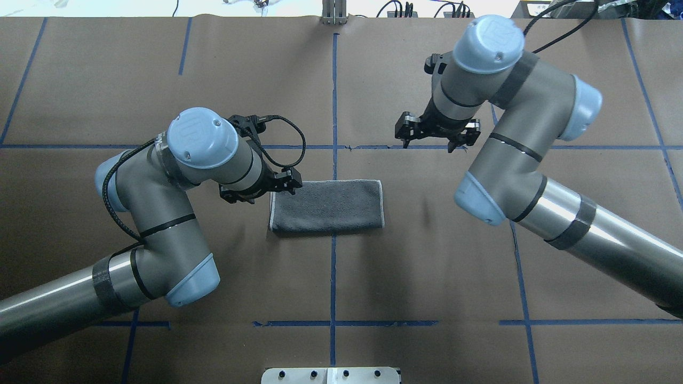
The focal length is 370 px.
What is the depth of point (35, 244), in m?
0.805
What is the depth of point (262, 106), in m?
0.939
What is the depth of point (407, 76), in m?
0.973
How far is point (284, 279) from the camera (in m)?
0.787
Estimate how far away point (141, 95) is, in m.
0.941
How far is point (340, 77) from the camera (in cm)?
97.0
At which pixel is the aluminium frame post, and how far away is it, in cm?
(334, 12), 99.1 cm
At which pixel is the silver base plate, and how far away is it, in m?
(272, 375), 0.709 m
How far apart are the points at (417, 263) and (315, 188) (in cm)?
28.0
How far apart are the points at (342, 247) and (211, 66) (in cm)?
58.8
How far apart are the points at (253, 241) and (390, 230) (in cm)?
30.2
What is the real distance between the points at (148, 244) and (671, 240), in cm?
103.8
